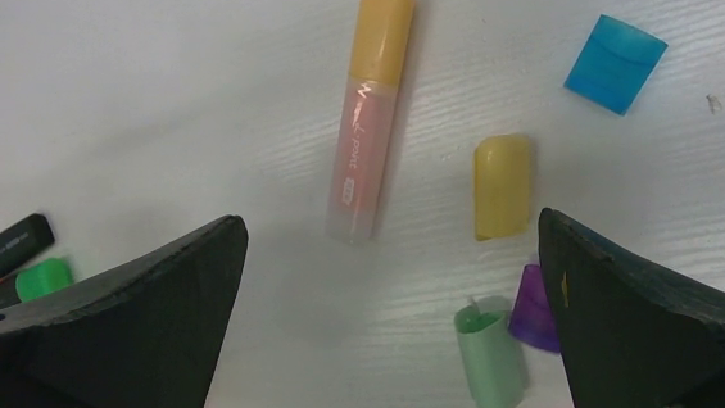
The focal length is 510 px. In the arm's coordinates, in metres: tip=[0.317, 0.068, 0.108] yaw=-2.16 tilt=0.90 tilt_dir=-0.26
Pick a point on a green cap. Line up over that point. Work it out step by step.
Green cap: pixel (492, 353)
Spot straight below the gripper: (467, 194)
Error right in the image ~ 0.014 m
Error up in the image ~ -0.064 m
Image right, in the arm's axes = (cos(yaw), sin(yaw)) = (cos(-2.16), sin(-2.16)) = (-0.556, -0.831)
Image up, in the arm's axes = (-sin(yaw), cos(yaw)) = (0.831, -0.556)
Move = error right * image right + error up * image up = 0.014 * (-0.556, -0.831) + (-0.064) * (0.831, -0.556) = (-0.061, 0.024) m
Goal = tip + move = (0.317, 0.068) + (-0.061, 0.024) = (0.256, 0.092) m
Distance to move = sqrt((-0.061)**2 + 0.024**2) = 0.066 m
Lined up already (within 0.02 m)? 0.066 >= 0.02, so no
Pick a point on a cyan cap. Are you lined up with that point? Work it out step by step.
Cyan cap: pixel (620, 55)
Spot straight below the gripper: (467, 194)
Error right in the image ~ 0.063 m
Error up in the image ~ 0.054 m
Image right, in the arm's axes = (cos(yaw), sin(yaw)) = (cos(-2.16), sin(-2.16)) = (-0.556, -0.831)
Image up, in the arm's axes = (-sin(yaw), cos(yaw)) = (0.831, -0.556)
Move = error right * image right + error up * image up = 0.063 * (-0.556, -0.831) + 0.054 * (0.831, -0.556) = (0.010, -0.082) m
Goal = tip + move = (0.317, 0.068) + (0.010, -0.082) = (0.327, -0.014) m
Distance to move = sqrt(0.010**2 + (-0.082)**2) = 0.083 m
Lined up (within 0.02 m)? 0.083 >= 0.02, so no
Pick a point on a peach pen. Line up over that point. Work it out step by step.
Peach pen: pixel (386, 7)
Spot straight below the gripper: (467, 194)
Error right in the image ~ -0.027 m
Error up in the image ~ 0.080 m
Image right, in the arm's axes = (cos(yaw), sin(yaw)) = (cos(-2.16), sin(-2.16)) = (-0.556, -0.831)
Image up, in the arm's axes = (-sin(yaw), cos(yaw)) = (0.831, -0.556)
Move = error right * image right + error up * image up = -0.027 * (-0.556, -0.831) + 0.080 * (0.831, -0.556) = (0.081, -0.022) m
Goal = tip + move = (0.317, 0.068) + (0.081, -0.022) = (0.398, 0.046) m
Distance to move = sqrt(0.081**2 + (-0.022)**2) = 0.084 m
Lined up already (within 0.02 m)? 0.084 >= 0.02, so no
